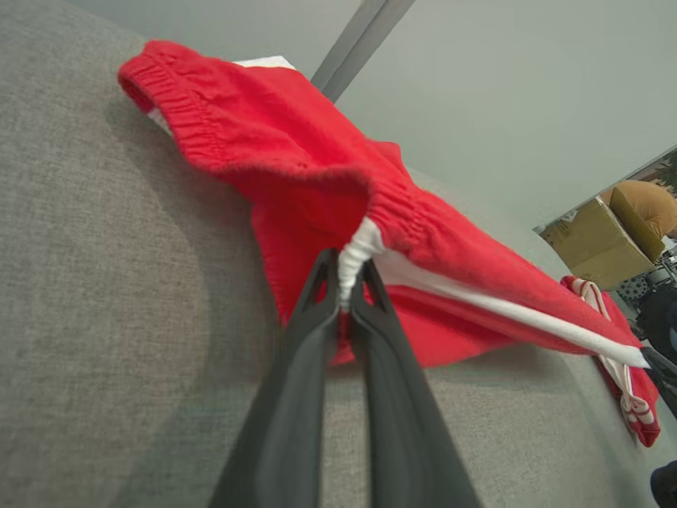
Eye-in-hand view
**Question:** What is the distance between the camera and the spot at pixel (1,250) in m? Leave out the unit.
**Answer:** 0.099

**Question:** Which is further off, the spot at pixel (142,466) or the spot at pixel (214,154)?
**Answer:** spot at pixel (214,154)

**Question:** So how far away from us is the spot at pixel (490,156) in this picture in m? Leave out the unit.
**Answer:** 0.766

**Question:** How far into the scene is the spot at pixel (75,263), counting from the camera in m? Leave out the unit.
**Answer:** 0.110

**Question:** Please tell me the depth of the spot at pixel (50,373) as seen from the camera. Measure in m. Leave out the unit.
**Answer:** 0.093

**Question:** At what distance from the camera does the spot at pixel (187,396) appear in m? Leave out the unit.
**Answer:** 0.112

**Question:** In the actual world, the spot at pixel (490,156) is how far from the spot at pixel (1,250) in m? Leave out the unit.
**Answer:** 0.828

